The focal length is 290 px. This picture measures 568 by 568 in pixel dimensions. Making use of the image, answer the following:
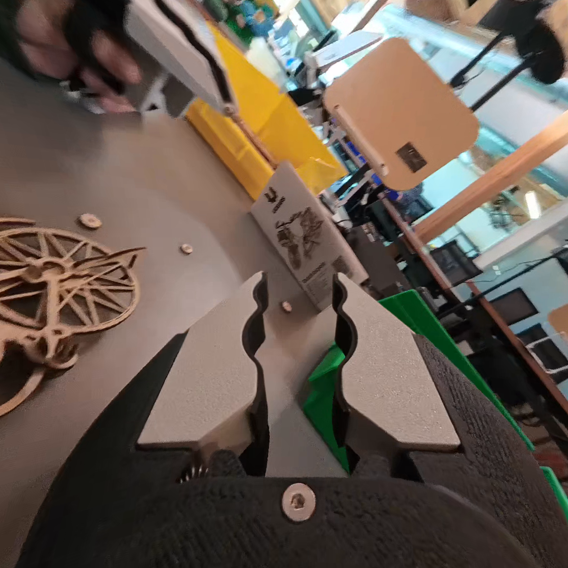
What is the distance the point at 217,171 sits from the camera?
40.0cm

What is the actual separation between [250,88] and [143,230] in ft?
1.42

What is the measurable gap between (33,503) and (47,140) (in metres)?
0.22

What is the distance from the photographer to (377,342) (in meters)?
0.09

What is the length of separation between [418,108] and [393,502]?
0.82 m

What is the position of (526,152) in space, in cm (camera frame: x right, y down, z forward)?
(215.2, -115.3, 250.1)

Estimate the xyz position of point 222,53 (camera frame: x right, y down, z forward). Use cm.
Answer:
(-8.3, -32.5, 43.9)

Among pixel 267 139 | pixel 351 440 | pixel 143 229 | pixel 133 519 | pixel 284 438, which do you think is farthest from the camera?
pixel 267 139

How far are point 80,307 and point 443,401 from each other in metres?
0.17

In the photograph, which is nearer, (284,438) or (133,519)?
(133,519)

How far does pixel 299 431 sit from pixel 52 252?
194mm

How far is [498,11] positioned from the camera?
0.77 m

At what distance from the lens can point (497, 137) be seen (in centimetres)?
434.2

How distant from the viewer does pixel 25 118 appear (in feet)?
0.71

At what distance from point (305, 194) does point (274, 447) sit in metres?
0.25

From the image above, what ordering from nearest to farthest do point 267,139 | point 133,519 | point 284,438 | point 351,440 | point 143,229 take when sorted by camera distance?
point 133,519, point 351,440, point 284,438, point 143,229, point 267,139

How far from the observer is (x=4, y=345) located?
0.383 ft

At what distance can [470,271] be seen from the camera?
2384mm

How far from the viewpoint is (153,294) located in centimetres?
20.0

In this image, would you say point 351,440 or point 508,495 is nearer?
point 508,495

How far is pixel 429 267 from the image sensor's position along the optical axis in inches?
70.70

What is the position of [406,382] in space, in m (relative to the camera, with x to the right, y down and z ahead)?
(0.033, 0.026, 0.074)

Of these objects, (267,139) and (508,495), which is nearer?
(508,495)
